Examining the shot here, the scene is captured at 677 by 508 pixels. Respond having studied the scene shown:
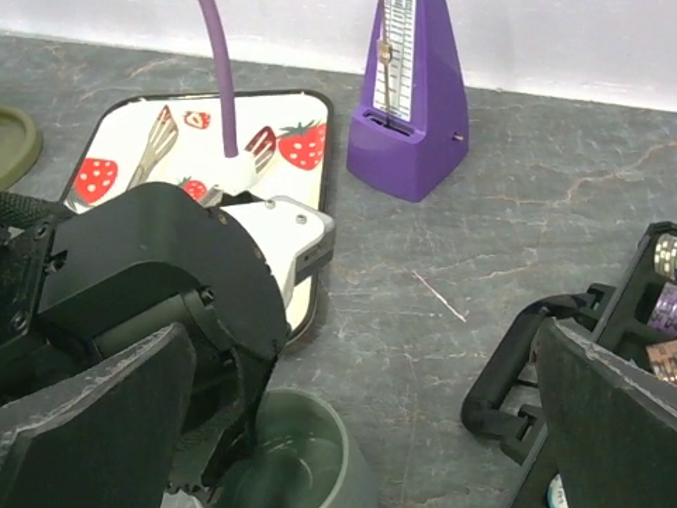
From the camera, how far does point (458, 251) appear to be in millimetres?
545

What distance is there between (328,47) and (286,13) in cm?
6.4

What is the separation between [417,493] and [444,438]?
0.146 feet

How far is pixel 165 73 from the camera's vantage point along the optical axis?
0.788 m

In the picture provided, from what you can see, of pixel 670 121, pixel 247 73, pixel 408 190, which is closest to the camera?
pixel 408 190

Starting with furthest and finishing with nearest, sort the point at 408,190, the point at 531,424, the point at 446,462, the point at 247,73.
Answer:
the point at 247,73, the point at 408,190, the point at 446,462, the point at 531,424

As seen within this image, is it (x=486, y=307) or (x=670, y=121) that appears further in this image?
(x=670, y=121)

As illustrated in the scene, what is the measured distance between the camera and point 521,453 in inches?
14.46

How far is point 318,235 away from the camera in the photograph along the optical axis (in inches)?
12.06

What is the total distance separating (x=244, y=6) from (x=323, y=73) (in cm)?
13.0

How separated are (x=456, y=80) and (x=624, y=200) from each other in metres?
0.197

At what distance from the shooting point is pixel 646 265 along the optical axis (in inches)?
17.78

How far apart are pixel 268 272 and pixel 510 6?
55.5cm

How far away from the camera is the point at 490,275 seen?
20.63 inches

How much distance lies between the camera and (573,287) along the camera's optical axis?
0.507m

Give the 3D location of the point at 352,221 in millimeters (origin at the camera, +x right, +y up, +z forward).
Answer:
(14, 31, 582)

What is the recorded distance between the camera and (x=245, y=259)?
215 millimetres

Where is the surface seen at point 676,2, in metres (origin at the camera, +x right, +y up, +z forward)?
(0.340, 0.253, 0.597)

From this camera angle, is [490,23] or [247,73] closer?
[490,23]

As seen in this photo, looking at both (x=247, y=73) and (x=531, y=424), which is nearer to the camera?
(x=531, y=424)

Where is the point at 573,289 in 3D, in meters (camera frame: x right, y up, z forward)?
(0.200, -0.030, 0.505)

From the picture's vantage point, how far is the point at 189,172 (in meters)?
0.646

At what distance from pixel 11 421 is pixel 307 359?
0.401m
